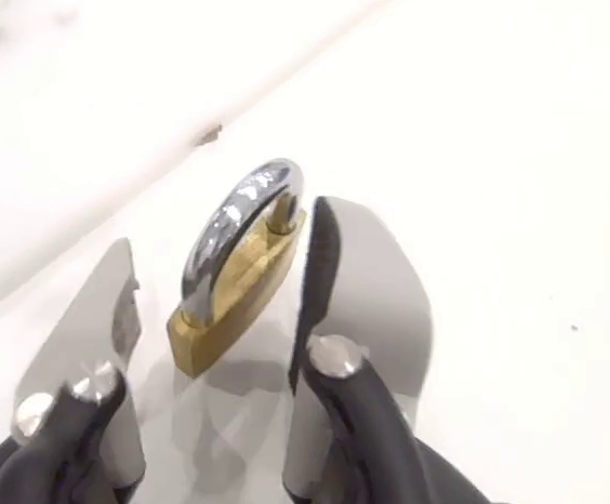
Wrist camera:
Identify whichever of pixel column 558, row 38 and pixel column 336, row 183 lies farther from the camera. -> Pixel column 558, row 38
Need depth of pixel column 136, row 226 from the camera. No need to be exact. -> 158 millimetres
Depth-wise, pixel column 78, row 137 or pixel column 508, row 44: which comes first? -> Pixel column 78, row 137
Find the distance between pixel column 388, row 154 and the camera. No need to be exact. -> 186 millimetres
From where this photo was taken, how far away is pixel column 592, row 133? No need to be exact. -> 204 millimetres
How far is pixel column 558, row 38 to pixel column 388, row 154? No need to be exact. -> 100 millimetres
